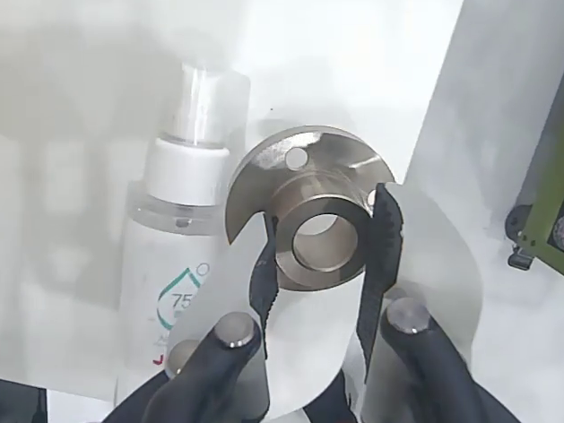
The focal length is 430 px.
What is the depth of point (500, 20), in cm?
69.8
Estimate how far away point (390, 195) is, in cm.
11.6
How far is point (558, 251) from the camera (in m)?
0.645
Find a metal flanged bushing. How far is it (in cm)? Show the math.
Pixel: (311, 178)
Opposite edges: (231, 182), (367, 227)
Size in the image = √((367 − 231)² + (227 − 182)²) = 143 px
Physical size ≈ 4.2 cm
Distance from the camera = focal length × physical size / size in the image = 430 × 4.2 / 143 = 12.6 cm
